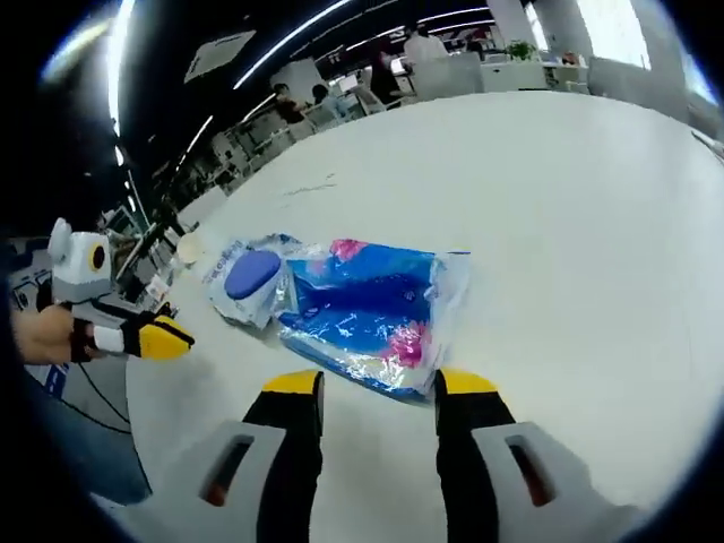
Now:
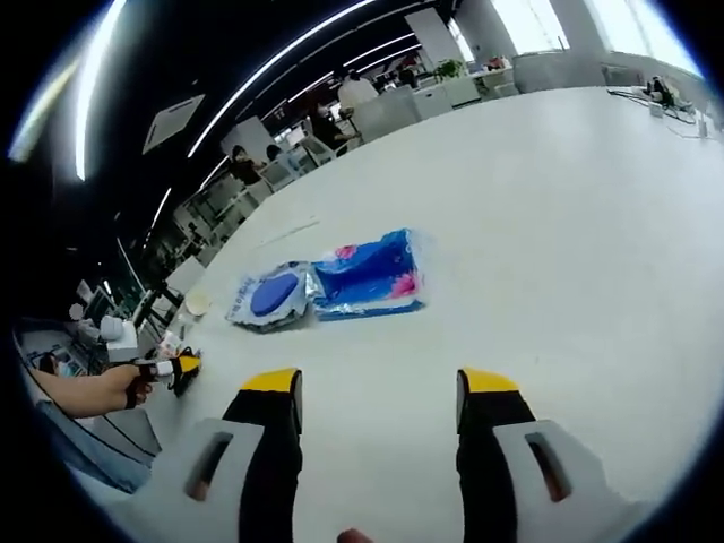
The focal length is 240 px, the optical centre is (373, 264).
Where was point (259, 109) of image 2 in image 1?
[315, 51]
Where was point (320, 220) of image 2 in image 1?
[338, 182]
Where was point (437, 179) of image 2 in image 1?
[499, 167]
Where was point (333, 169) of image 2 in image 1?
[374, 125]
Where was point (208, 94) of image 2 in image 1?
[260, 31]
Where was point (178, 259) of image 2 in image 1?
[209, 184]
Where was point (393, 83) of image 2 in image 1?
[459, 51]
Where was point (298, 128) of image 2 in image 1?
[352, 76]
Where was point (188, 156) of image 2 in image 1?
[234, 88]
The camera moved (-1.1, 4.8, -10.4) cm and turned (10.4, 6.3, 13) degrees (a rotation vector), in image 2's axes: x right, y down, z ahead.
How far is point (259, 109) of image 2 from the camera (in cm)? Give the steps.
In image 1: (315, 51)
Lens distortion: too large to triangulate
Estimated depth ≈ 431.4 cm
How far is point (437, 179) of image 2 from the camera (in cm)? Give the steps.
In image 1: (499, 167)
Lens distortion: too large to triangulate
Estimated depth ≈ 37.3 cm
